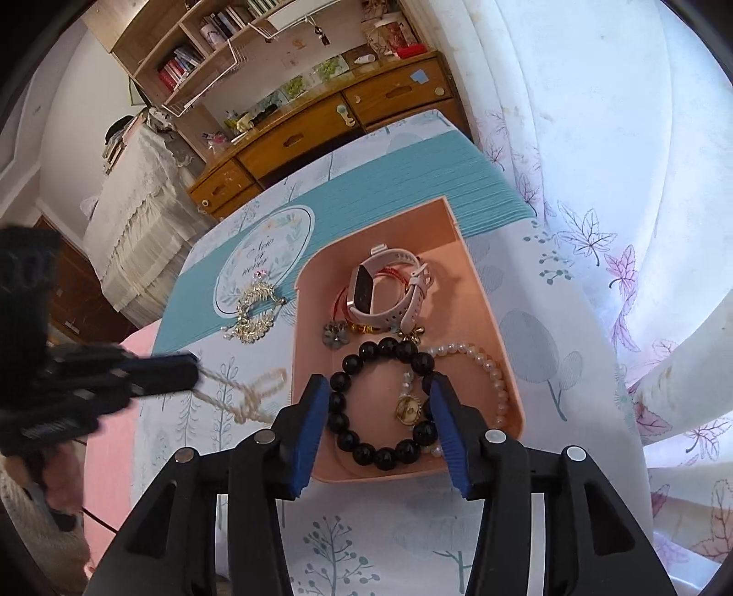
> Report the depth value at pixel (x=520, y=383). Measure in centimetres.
15.2 cm.
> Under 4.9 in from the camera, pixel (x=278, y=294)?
No.
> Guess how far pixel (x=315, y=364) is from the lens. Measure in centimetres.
19.7 cm.
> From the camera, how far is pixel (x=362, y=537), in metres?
0.141 m.
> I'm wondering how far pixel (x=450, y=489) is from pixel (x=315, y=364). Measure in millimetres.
125 mm.
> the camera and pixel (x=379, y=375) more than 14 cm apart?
Yes.
